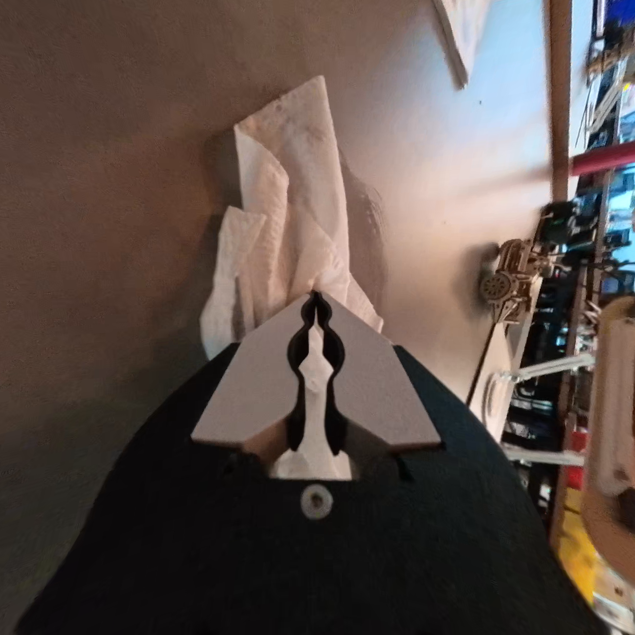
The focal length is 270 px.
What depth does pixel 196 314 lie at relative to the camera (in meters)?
0.115

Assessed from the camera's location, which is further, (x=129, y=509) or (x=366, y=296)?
(x=366, y=296)

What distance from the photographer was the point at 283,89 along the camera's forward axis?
0.448 ft

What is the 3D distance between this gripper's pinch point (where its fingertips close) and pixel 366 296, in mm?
57

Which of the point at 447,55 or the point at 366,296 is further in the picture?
the point at 447,55

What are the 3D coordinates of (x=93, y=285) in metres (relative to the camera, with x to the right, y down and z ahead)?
(-0.077, -0.011, 0.091)

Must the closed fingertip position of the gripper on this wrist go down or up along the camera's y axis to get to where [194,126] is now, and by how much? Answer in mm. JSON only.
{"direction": "up", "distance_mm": 64}

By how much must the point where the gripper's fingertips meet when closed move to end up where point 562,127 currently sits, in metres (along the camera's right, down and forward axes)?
(0.604, -0.452, 0.503)

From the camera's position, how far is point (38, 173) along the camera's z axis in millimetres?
81

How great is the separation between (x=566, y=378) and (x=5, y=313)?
6.826 feet

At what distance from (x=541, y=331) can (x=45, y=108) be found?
2.513 metres

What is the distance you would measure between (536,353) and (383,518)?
2393 mm

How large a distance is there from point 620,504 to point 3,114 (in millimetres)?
464

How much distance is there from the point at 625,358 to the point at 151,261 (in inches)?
18.43

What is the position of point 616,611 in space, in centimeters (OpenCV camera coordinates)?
(135.6, 132.9, 120.7)

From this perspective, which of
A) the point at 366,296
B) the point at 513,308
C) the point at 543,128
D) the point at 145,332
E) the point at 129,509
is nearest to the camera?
the point at 129,509

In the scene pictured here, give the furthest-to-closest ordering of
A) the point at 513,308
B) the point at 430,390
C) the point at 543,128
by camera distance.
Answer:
1. the point at 543,128
2. the point at 513,308
3. the point at 430,390

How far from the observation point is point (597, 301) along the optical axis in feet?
7.148

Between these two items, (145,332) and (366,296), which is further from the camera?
(366,296)

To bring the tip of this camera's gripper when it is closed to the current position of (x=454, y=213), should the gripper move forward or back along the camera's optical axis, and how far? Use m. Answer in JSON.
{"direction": "forward", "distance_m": 0.141}

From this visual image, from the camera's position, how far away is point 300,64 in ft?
0.466

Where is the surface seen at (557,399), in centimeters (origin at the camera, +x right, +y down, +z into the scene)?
(139.3, 47.8, 154.8)

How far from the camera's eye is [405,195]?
0.223 meters

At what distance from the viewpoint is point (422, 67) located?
0.226 m

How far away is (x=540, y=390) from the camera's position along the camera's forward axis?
172.5cm

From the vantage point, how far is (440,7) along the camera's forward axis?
23.0 centimetres

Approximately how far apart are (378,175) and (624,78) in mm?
1277
